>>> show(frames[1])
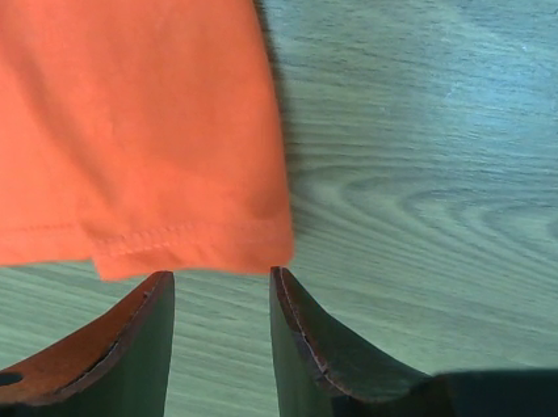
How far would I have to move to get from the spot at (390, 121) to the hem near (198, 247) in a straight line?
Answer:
approx 77 mm
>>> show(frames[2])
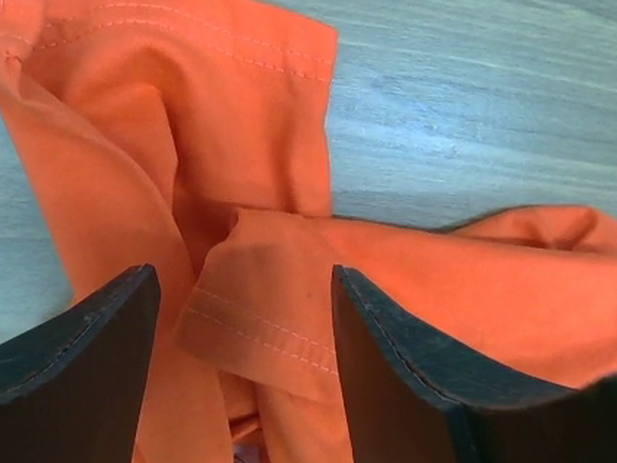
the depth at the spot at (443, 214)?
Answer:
Roughly 222 mm.
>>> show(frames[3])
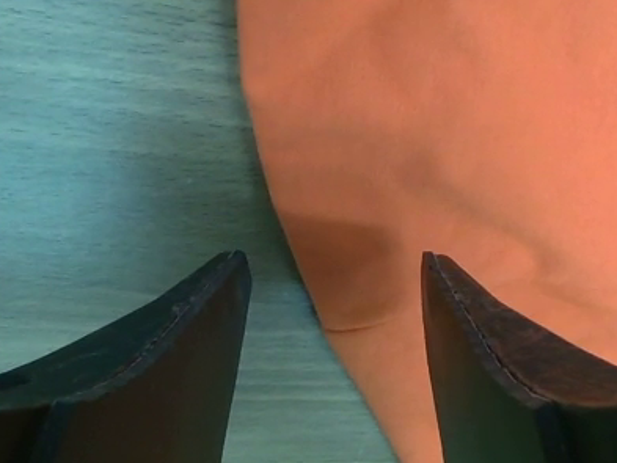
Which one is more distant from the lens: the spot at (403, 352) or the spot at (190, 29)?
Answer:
The spot at (403, 352), it's more distant.
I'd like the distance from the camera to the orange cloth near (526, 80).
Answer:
It's 152 mm away.
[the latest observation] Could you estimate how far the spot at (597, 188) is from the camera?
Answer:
I'd estimate 169 mm.
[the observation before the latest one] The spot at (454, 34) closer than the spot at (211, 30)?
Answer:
No
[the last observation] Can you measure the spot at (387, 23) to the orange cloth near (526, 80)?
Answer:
That's roughly 40 mm.
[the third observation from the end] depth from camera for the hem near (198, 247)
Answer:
Maybe 181 mm.
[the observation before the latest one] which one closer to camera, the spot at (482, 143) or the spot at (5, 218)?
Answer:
The nearer one is the spot at (5, 218).
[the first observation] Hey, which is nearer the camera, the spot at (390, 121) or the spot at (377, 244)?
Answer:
The spot at (390, 121) is in front.
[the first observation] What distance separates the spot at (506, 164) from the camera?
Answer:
162 mm from the camera.
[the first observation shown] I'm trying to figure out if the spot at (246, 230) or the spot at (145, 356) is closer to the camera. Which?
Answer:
It looks like the spot at (145, 356) is nearer.
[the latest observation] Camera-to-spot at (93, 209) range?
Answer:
About 153 mm.
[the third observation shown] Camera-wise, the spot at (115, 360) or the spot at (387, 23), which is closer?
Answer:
The spot at (115, 360) is the nearer one.
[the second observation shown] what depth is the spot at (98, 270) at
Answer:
It's 158 mm away.
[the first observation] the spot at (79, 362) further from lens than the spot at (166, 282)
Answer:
No
